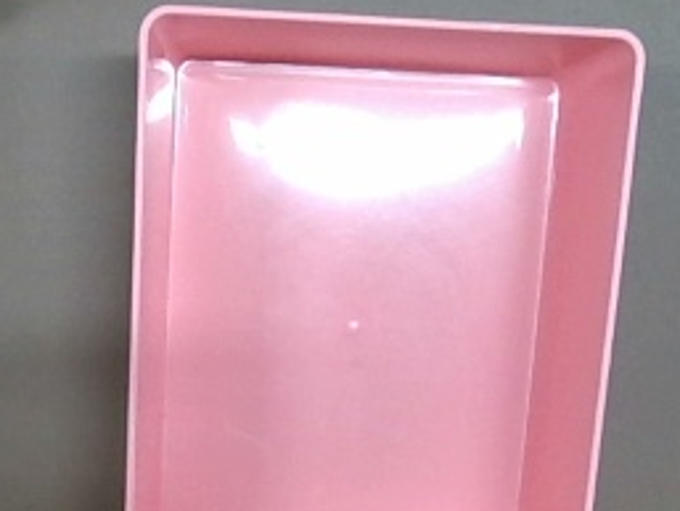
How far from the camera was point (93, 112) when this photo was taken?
592 mm

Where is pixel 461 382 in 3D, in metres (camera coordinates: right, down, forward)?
(0.072, 0.077, 0.619)

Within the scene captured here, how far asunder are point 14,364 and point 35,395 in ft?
0.075

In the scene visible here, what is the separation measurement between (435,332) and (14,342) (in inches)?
9.85

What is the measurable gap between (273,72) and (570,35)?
0.166m

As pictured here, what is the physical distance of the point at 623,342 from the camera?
24.67 inches

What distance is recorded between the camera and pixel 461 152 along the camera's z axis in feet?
2.001

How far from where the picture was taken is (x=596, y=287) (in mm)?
542

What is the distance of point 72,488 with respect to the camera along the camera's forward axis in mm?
603

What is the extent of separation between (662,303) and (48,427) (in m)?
0.374

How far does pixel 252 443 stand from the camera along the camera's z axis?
612 millimetres

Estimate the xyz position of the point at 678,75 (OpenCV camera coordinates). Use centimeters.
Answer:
(19.0, -9.9, 61.9)

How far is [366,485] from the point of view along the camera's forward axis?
619mm

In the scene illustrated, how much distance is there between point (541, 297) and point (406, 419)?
0.350 feet

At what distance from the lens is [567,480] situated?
55.7 cm

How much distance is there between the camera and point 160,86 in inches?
21.34

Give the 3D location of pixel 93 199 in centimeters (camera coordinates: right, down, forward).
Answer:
(-14.3, -3.1, 59.4)

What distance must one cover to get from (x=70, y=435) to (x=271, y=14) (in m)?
0.273
